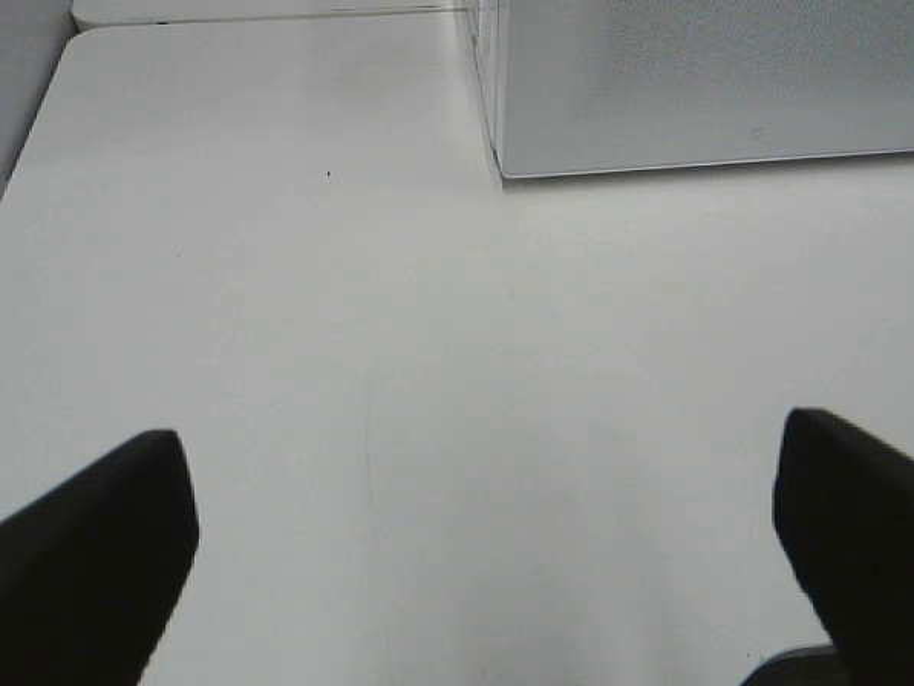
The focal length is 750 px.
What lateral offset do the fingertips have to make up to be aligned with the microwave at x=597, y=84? 0.077 meters right
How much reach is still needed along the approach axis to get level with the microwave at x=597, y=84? 0.408 meters
